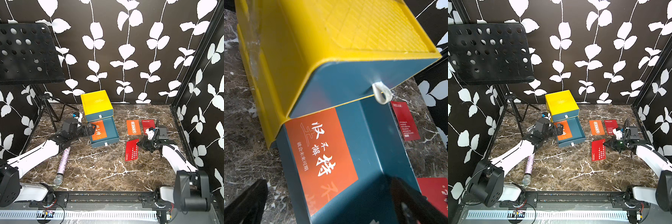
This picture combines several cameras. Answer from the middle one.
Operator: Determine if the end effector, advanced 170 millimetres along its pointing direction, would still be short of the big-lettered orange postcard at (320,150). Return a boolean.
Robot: False
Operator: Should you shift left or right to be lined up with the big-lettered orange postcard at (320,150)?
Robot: Left
